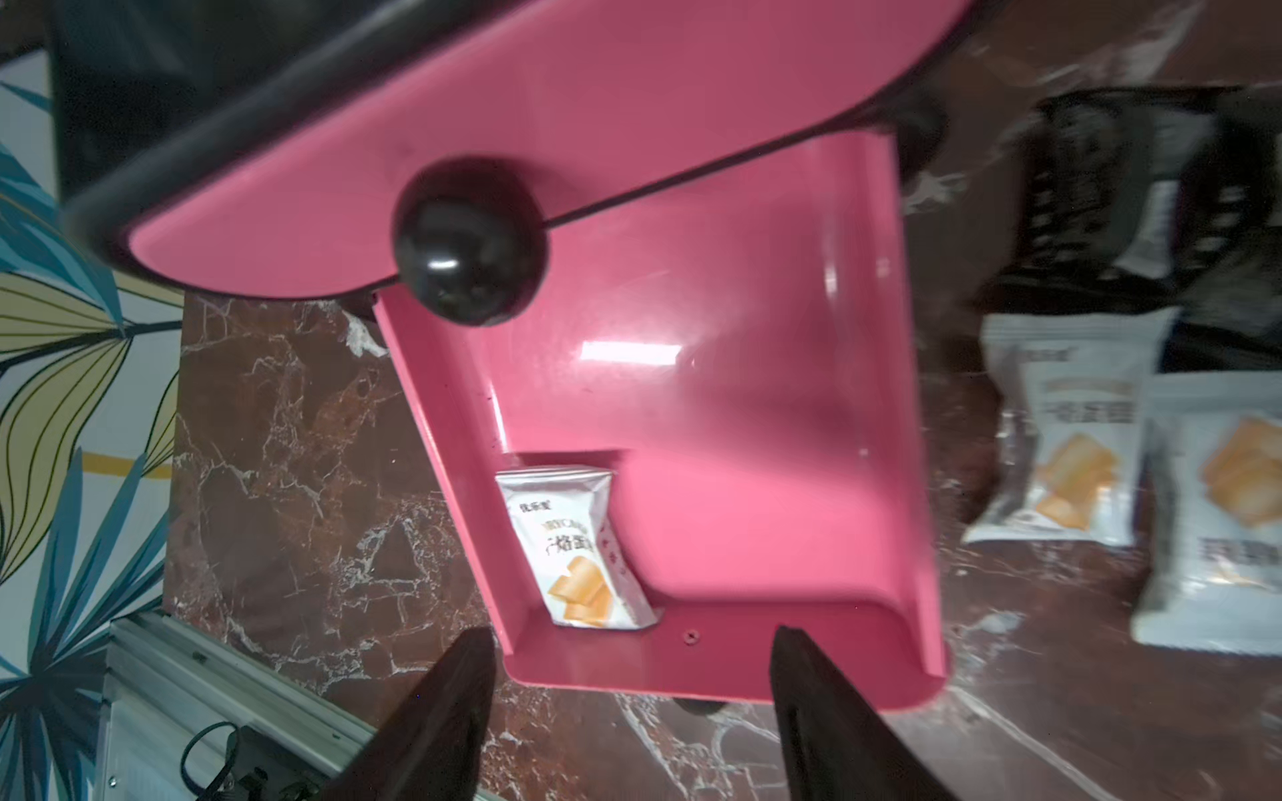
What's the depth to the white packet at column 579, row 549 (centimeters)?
18.9 centimeters

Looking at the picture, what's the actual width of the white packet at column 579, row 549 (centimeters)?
3.9 centimeters

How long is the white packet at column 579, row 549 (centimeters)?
7.1 centimeters

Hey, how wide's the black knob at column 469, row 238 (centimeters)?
2.8 centimeters

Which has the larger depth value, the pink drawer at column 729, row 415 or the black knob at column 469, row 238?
the pink drawer

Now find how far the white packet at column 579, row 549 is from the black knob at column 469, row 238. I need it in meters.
0.138 meters

